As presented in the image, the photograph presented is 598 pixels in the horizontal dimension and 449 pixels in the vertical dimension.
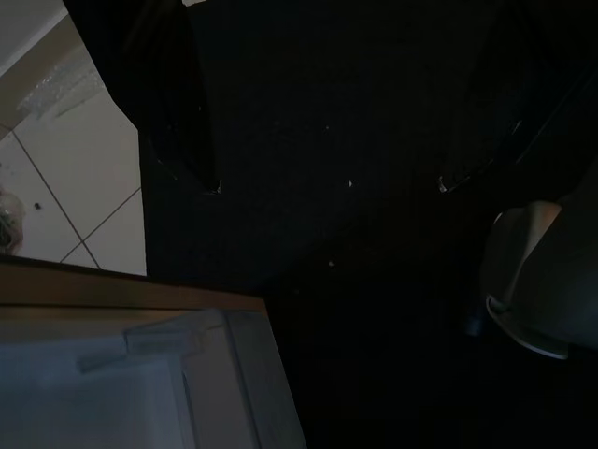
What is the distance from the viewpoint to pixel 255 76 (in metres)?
0.614

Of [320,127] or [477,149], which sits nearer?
[477,149]

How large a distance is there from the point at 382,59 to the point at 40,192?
663 mm

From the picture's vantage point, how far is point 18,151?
718 mm

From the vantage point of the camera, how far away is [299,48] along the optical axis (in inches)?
23.93

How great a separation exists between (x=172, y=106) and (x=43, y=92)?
85.3cm

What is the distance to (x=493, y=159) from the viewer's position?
82mm

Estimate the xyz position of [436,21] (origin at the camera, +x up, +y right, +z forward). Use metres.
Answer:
(0.321, 0.212, 0.560)

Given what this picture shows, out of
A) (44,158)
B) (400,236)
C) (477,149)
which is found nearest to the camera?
(477,149)

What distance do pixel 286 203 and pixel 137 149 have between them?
0.304 meters

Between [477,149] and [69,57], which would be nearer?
[477,149]

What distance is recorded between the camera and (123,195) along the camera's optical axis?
0.645 m

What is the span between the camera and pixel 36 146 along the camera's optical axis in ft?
2.332

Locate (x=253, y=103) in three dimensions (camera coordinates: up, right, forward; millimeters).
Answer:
(210, -75, 604)

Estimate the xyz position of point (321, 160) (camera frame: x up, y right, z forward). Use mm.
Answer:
(107, 34, 558)

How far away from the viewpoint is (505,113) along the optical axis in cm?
7.4

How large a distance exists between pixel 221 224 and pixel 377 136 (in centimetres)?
27.2

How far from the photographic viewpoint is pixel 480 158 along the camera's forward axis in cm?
8.6

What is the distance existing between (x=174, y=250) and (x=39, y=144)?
38.7cm

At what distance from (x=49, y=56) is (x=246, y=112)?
461 mm

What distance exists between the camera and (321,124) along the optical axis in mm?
570

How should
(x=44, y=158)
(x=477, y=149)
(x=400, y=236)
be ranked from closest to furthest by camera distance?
(x=477, y=149)
(x=400, y=236)
(x=44, y=158)

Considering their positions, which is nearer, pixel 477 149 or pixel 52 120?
pixel 477 149
